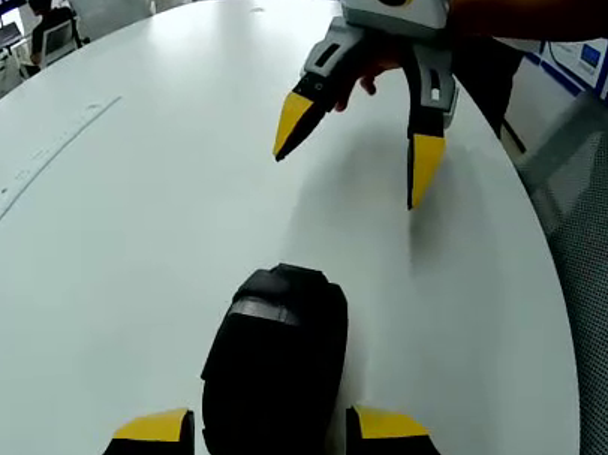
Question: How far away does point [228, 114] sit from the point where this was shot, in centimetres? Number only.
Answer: 37.0

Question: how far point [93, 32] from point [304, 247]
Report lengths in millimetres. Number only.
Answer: 1667

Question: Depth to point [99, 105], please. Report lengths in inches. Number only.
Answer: 16.3

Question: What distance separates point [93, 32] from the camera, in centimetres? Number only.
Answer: 108.9

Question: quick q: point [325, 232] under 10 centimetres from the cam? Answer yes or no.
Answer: No.

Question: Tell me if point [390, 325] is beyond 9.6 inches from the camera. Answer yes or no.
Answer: No.

